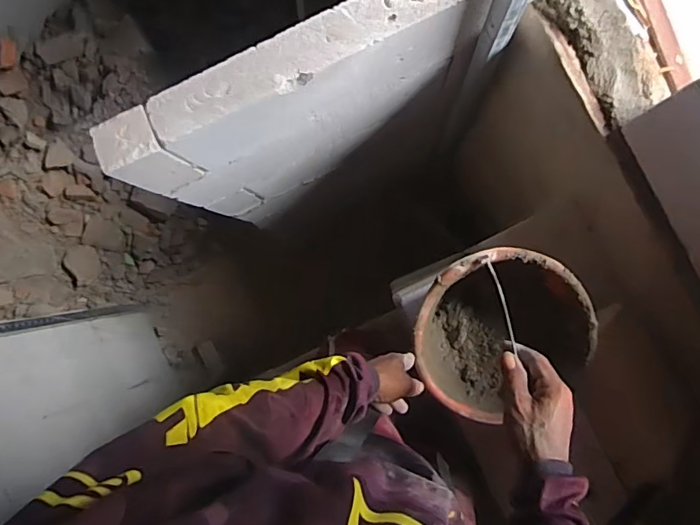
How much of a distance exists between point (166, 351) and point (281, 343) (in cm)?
56.4

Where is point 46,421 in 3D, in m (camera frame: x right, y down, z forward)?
(-0.878, 0.461, 1.477)

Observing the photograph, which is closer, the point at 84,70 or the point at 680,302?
the point at 680,302

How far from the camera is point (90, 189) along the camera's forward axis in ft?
7.472

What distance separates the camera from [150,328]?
92.15 inches

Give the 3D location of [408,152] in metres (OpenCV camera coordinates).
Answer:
(0.225, -0.424, 1.957)

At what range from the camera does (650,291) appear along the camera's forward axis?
34.59 inches

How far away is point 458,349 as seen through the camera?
2.716 feet

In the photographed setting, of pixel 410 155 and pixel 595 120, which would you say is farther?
pixel 410 155

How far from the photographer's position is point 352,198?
84.18 inches

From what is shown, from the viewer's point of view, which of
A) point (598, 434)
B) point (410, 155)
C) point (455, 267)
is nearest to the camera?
point (455, 267)

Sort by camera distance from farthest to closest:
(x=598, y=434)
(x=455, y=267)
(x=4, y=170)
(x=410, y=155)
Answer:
(x=4, y=170) → (x=410, y=155) → (x=598, y=434) → (x=455, y=267)

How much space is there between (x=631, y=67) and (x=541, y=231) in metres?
0.348

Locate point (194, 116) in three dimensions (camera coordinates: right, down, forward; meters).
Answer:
(-0.233, -0.218, 0.763)

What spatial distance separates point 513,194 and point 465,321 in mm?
848

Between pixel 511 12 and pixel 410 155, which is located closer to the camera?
pixel 511 12

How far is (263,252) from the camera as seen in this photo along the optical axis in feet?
7.660

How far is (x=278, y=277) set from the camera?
2.373m

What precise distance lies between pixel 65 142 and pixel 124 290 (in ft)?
2.314

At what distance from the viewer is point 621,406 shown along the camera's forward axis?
88.2cm

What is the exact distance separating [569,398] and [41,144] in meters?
2.433

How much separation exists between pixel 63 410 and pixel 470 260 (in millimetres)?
1435

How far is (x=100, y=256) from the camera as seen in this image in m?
2.289
